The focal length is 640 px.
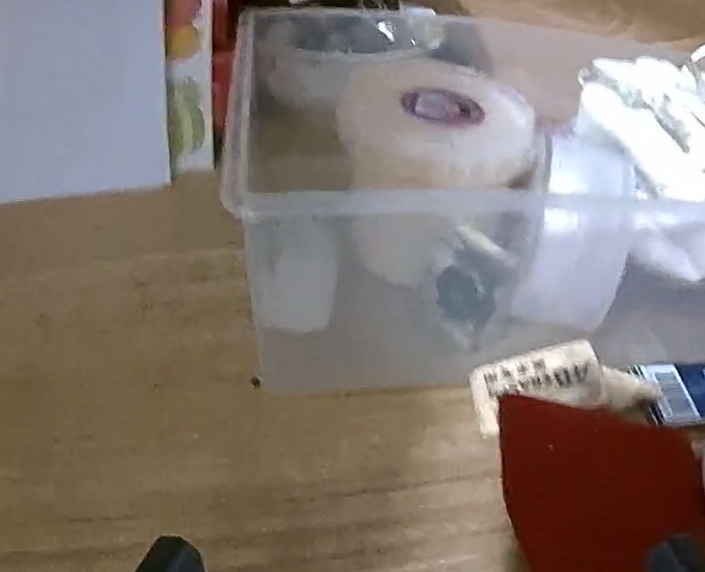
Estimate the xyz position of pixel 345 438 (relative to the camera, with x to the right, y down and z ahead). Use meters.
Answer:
(-0.002, 0.044, 0.183)

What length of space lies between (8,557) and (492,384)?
0.15 metres

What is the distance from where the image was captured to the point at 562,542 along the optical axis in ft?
0.45

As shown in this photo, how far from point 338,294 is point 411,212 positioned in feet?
0.10

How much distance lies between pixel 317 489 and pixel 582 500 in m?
0.07

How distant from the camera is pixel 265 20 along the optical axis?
0.852ft

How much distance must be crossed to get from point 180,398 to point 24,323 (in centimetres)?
7.3

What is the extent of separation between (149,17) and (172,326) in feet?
0.41

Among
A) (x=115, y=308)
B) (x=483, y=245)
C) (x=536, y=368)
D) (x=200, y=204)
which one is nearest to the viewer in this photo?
(x=483, y=245)

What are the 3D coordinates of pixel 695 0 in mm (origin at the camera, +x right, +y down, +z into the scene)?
(236, -216, 383)

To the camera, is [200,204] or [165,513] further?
[200,204]

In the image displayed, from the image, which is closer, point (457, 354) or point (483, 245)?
point (483, 245)

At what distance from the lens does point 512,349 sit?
0.630 ft

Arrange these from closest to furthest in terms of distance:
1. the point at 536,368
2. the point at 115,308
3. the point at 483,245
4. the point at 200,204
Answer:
the point at 483,245
the point at 536,368
the point at 115,308
the point at 200,204

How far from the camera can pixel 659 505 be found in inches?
5.86

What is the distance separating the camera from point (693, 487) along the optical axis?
0.16m

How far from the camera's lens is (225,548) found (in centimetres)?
15.4

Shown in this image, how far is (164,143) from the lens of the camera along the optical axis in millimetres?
272

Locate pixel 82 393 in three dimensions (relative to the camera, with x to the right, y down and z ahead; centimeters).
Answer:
(-8.6, 3.1, 19.0)

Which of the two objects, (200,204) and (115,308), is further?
(200,204)

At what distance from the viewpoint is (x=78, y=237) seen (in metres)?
0.25

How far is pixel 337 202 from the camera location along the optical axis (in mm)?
146

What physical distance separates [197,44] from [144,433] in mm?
167
